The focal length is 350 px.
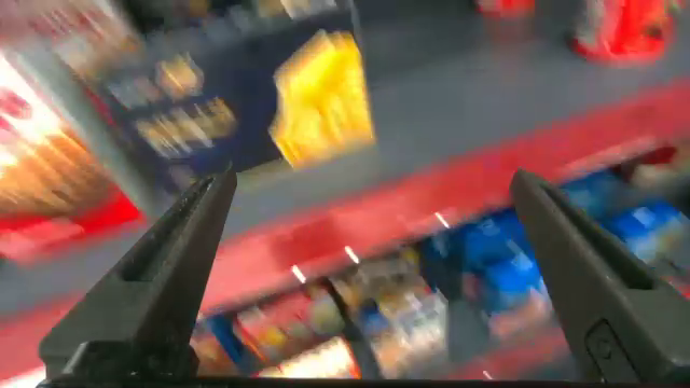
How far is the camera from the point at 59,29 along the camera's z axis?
319mm

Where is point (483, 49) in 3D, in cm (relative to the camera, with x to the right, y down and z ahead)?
(14.0, -15.5, 36.0)

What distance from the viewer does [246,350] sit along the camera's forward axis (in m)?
0.575

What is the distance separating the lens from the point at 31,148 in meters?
0.200

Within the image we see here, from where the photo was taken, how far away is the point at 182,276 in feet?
0.279

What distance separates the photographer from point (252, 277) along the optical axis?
0.230 metres

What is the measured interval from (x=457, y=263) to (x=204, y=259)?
0.525m

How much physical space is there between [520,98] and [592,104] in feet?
0.165

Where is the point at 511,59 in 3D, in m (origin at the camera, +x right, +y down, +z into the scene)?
(0.156, -0.133, 0.333)

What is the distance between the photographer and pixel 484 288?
0.509 meters

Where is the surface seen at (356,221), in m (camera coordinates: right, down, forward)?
(0.007, 0.014, 0.234)

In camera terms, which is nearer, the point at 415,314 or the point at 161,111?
the point at 161,111

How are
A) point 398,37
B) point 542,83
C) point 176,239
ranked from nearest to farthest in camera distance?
point 176,239 → point 542,83 → point 398,37

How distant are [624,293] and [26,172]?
28.5 centimetres

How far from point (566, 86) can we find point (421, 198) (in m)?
0.164

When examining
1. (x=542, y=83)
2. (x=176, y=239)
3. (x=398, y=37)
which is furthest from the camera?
(x=398, y=37)

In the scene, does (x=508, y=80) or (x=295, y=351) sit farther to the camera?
(x=295, y=351)

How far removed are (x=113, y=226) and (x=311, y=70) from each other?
0.175m

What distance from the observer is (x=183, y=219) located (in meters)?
0.098

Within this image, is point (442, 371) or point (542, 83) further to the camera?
point (442, 371)

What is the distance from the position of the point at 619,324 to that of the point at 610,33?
1.033 feet

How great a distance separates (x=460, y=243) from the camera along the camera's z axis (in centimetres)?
54.0

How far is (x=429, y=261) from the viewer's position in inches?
24.29
